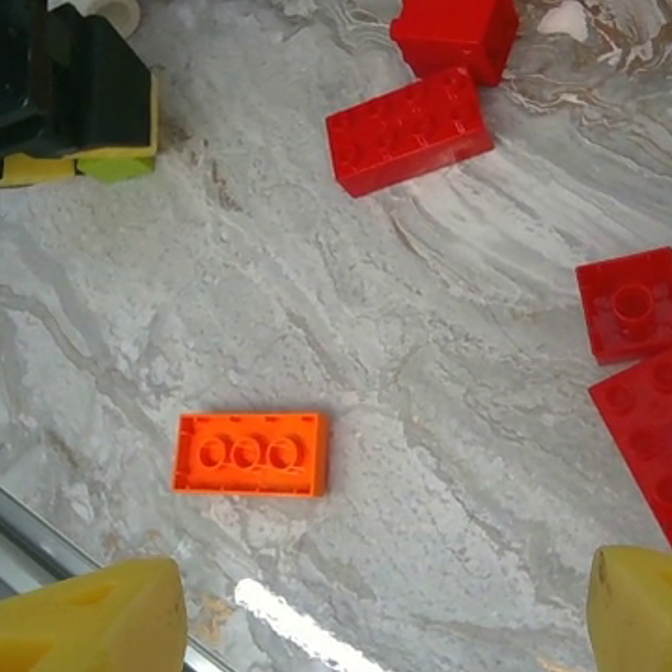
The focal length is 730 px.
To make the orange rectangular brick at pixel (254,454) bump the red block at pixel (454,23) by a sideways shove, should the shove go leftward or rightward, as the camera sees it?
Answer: rightward
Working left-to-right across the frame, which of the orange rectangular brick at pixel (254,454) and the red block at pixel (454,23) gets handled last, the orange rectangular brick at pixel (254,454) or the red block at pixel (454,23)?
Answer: the red block
